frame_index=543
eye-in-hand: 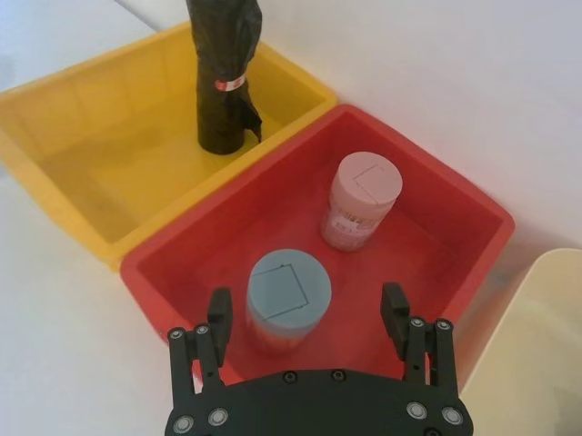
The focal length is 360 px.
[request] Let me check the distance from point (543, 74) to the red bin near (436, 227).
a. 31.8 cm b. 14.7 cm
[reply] b. 14.7 cm
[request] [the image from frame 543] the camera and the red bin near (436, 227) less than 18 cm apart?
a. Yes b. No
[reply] b. No
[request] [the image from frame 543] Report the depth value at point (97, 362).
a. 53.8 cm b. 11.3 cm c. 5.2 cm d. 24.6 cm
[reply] d. 24.6 cm
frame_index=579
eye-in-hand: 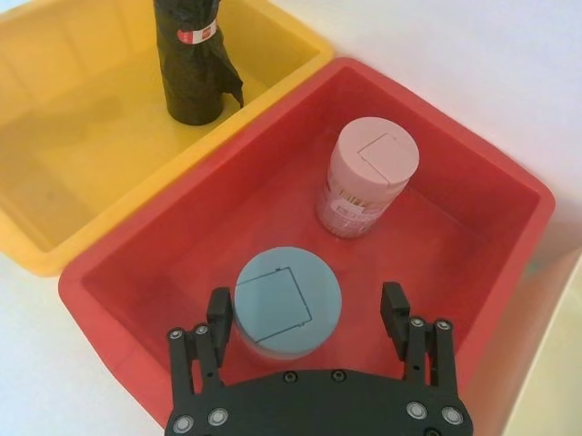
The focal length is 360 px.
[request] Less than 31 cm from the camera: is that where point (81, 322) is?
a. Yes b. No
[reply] a. Yes
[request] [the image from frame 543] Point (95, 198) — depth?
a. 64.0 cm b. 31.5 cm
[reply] b. 31.5 cm
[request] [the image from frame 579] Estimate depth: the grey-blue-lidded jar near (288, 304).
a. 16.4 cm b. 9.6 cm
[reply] a. 16.4 cm
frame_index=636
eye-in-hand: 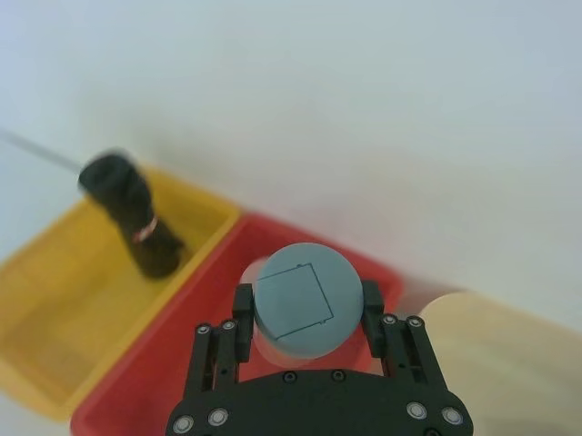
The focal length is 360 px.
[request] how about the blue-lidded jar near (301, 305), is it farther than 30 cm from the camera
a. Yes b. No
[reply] b. No
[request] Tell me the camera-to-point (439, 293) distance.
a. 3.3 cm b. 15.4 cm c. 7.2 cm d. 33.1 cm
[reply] d. 33.1 cm
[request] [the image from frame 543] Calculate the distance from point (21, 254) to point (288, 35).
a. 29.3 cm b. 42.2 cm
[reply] a. 29.3 cm
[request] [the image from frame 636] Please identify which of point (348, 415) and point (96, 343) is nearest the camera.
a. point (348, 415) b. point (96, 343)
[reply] a. point (348, 415)
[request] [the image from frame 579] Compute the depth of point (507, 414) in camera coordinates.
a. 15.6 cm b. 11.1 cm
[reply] a. 15.6 cm
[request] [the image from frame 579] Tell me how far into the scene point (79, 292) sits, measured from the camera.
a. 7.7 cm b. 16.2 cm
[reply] b. 16.2 cm
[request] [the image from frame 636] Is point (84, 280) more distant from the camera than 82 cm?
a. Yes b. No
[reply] b. No
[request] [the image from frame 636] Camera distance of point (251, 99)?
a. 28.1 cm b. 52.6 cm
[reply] a. 28.1 cm
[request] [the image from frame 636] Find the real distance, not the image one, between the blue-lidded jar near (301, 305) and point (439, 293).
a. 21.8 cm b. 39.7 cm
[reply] a. 21.8 cm
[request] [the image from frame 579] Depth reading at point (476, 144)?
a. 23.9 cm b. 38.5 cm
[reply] a. 23.9 cm
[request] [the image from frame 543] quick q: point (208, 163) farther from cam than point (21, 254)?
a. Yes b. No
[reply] a. Yes
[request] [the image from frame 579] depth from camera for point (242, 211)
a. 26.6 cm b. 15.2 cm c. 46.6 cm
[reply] a. 26.6 cm
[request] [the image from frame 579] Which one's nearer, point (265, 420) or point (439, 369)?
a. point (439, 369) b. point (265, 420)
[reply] b. point (265, 420)
